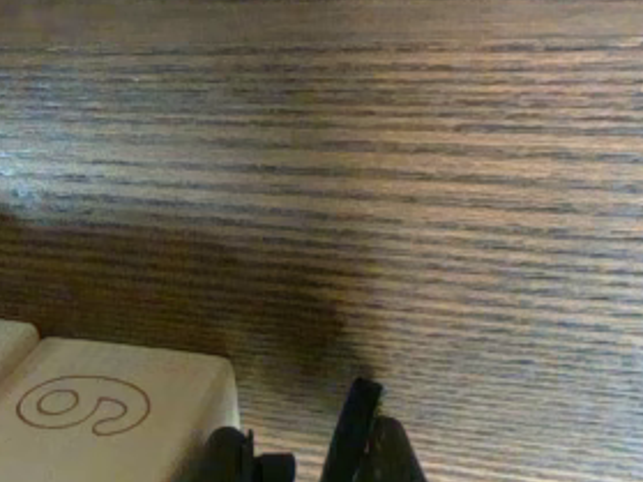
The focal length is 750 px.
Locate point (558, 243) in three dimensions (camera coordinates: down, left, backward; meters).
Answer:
(0.000, -0.027, -0.088)

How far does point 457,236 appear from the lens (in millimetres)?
91

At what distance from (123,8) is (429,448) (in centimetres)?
7.0

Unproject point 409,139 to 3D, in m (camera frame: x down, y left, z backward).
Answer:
(-0.012, -0.010, -0.086)

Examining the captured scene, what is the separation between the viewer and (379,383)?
0.101 meters

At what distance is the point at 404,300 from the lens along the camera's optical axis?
0.096m

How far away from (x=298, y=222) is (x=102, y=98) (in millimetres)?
29

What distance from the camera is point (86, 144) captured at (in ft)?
0.312

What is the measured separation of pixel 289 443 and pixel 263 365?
13 millimetres

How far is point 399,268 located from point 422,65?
25 mm

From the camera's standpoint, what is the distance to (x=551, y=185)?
8.6 centimetres

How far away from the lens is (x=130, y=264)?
102mm

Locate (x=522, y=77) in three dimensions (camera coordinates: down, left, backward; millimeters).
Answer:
(-18, -21, -81)

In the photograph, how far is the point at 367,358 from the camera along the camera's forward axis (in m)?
0.100

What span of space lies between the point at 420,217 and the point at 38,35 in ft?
0.172

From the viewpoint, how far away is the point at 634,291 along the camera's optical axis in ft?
0.292

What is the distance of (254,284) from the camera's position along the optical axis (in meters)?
0.099

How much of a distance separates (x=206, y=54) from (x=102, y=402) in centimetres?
4.6
